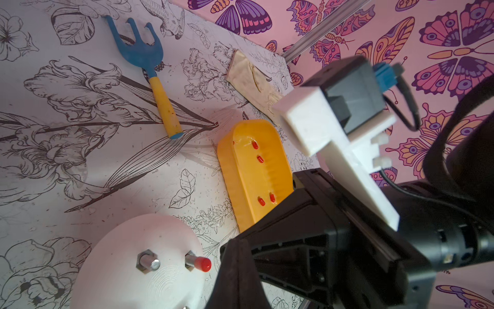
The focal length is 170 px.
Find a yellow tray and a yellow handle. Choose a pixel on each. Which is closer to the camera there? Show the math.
Yellow tray: at (254, 179), depth ≈ 41.4 cm
Yellow handle: at (167, 113), depth ≈ 29.0 cm
Depths: 29.0 < 41.4
Closer to the camera: yellow handle
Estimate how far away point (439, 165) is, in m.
0.113
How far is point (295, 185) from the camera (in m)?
0.157
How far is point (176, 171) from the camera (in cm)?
29.6
